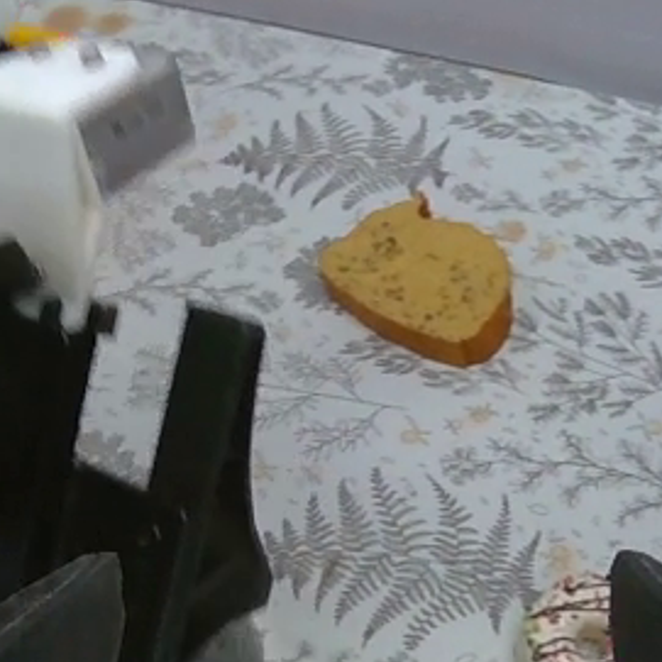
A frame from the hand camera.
If the doughnut seen at column 563, row 660 tows the bread slice seen at column 428, row 282 behind it, which way is the pair heading in the image, left or right?

right

Moving the doughnut seen at column 563, row 660 away from the photo's centre by pushing: which side is the pusher on, right or left?

left

A curtain is raised over the photo from its bottom edge. Which of the bread slice seen at column 428, row 282 or the doughnut seen at column 563, row 660 gets covered first?

the doughnut

